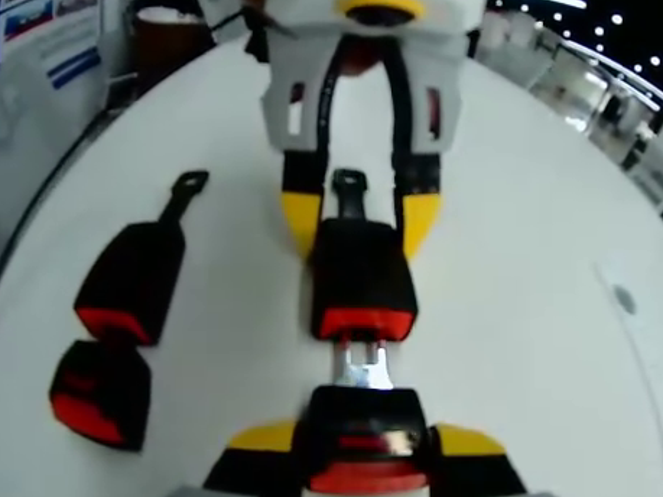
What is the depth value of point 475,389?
I'd say 13.9 centimetres.
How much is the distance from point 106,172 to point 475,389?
Somewhere around 36.4 centimetres.
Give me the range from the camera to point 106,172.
It's 24.4 centimetres away.
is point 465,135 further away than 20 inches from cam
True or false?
false
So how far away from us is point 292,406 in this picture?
Roughly 12.7 centimetres.
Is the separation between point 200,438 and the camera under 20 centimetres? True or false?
true
